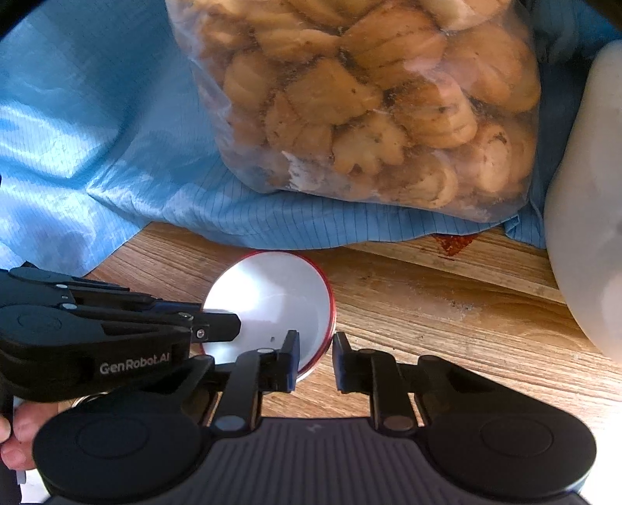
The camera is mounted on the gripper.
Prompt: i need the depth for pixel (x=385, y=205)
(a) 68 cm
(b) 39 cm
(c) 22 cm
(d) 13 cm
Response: (d) 13 cm

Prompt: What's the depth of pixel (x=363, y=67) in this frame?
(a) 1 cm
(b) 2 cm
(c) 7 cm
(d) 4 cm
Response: (c) 7 cm

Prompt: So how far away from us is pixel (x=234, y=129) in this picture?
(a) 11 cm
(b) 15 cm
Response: (a) 11 cm

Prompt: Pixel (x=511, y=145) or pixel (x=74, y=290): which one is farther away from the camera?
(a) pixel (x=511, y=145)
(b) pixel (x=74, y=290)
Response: (b) pixel (x=74, y=290)

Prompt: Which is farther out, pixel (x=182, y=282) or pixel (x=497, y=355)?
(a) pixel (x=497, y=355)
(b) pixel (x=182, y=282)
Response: (b) pixel (x=182, y=282)

